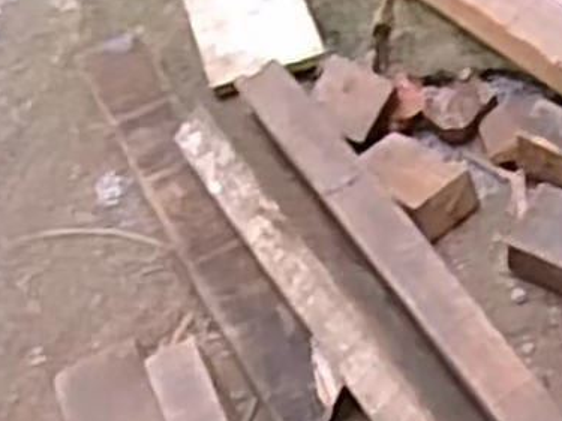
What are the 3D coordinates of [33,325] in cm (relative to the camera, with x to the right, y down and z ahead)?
(-17.9, 8.5, 89.3)

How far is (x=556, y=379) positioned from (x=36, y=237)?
418 mm

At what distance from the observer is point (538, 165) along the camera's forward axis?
33.83 inches

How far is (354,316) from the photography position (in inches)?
30.59

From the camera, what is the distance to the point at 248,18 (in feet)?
3.292

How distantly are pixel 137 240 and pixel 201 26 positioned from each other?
0.207 meters

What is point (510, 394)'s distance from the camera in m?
0.733

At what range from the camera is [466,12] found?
37.95 inches

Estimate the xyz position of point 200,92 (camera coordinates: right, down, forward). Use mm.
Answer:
(-67, -100, 978)

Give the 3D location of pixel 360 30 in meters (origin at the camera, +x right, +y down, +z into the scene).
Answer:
(0.071, -0.161, 1.016)

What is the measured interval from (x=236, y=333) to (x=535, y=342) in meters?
0.216

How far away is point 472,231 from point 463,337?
0.475ft

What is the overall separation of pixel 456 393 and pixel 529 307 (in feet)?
0.340

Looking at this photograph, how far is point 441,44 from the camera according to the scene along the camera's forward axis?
0.993 m

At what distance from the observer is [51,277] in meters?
0.911

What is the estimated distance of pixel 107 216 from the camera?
934 mm

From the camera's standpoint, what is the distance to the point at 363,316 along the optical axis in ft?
2.550
